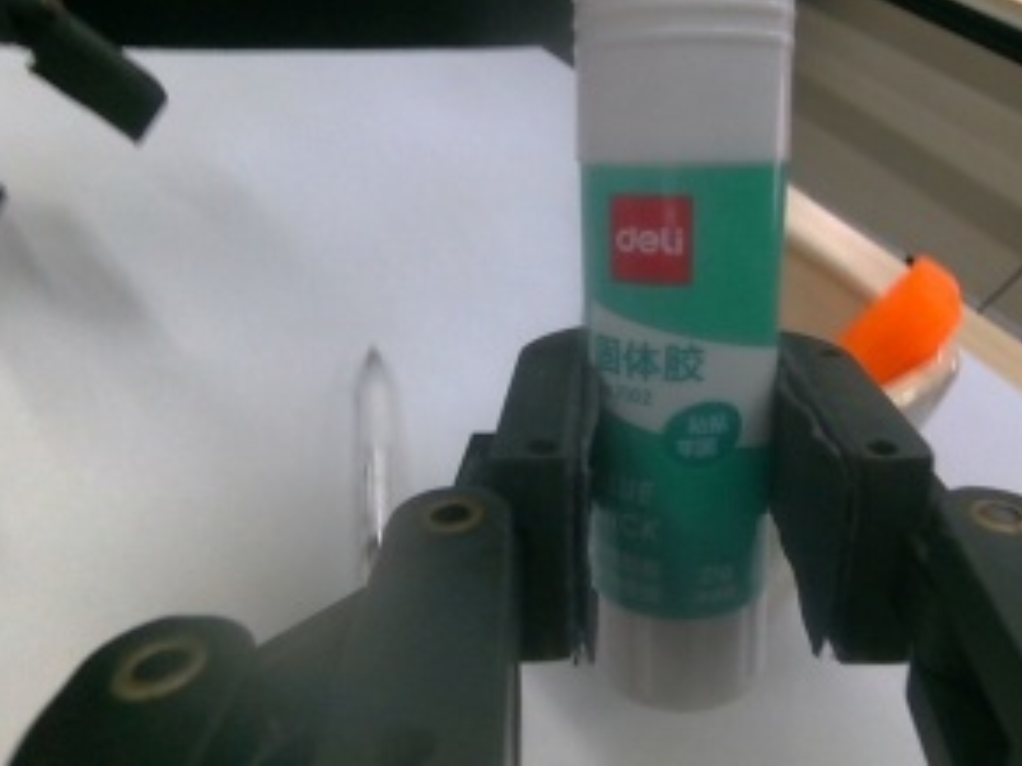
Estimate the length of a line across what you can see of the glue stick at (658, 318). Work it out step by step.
Real size ~ 2.3 cm
Opposite edges: (586, 318), (775, 318)
Apparent size = 775 - 586 = 189 px
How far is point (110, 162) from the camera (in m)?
0.349
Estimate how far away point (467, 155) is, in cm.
44.8
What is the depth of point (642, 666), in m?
0.100
